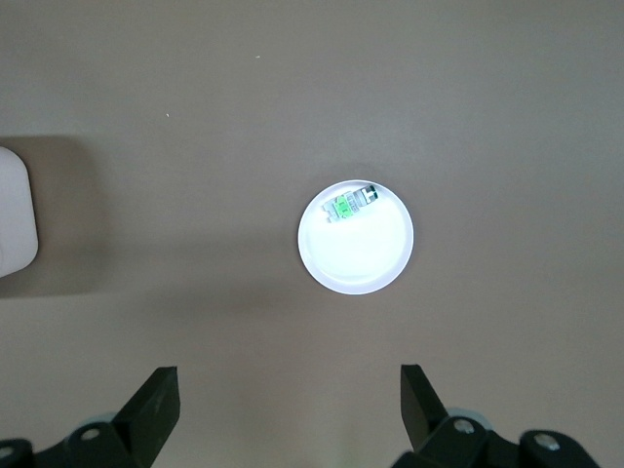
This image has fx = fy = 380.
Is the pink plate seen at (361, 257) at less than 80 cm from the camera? yes
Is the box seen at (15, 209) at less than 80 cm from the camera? yes
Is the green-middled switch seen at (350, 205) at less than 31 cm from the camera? no
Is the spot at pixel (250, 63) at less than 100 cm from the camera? yes
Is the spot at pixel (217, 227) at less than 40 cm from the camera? no
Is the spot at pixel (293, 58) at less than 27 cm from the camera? no
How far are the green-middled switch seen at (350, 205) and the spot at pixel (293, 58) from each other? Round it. 24 cm
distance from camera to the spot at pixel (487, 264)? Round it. 63 cm
